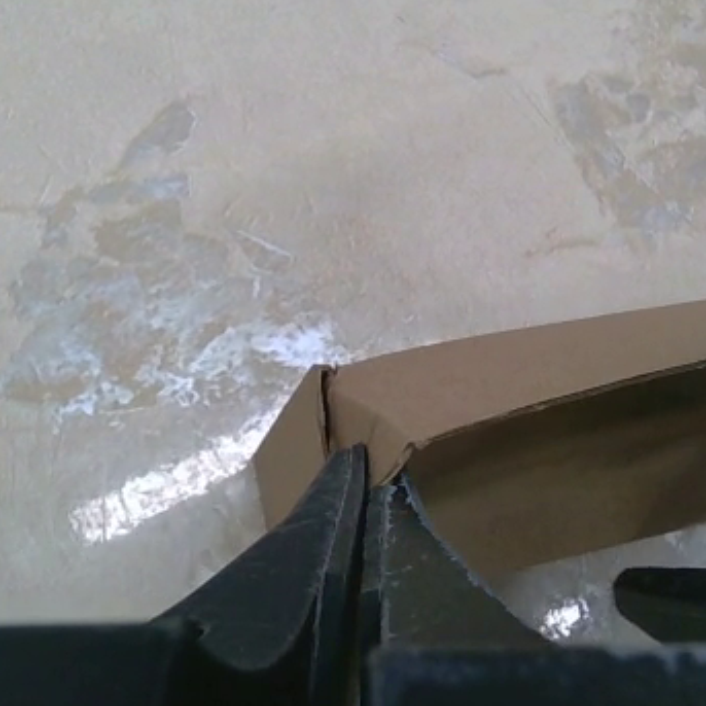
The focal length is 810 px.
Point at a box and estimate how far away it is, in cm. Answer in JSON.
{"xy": [550, 441], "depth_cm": 19.1}
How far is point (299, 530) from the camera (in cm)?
10.5
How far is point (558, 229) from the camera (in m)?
0.313
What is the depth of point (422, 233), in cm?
29.3
